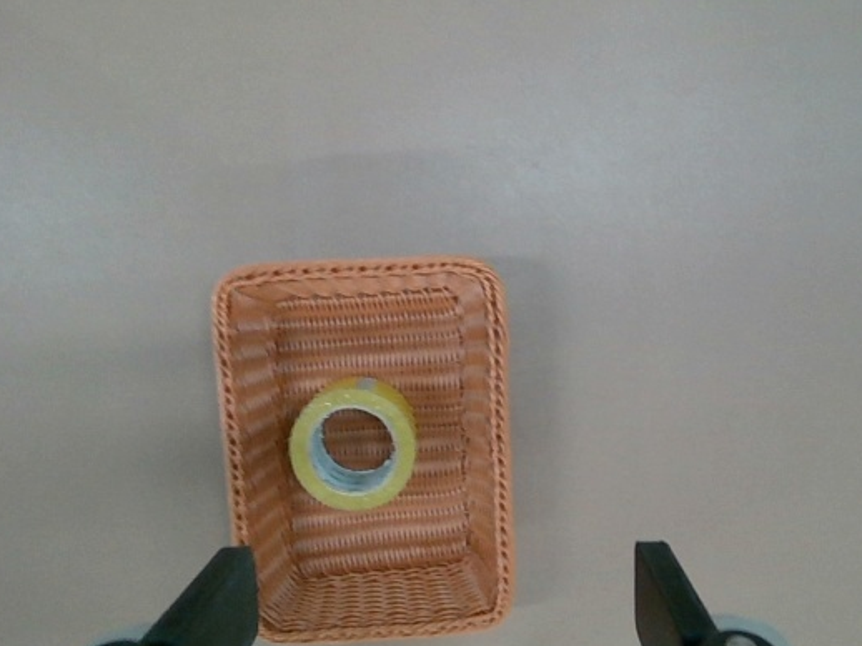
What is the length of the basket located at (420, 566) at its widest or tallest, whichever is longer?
It measures roughly 0.342 metres.
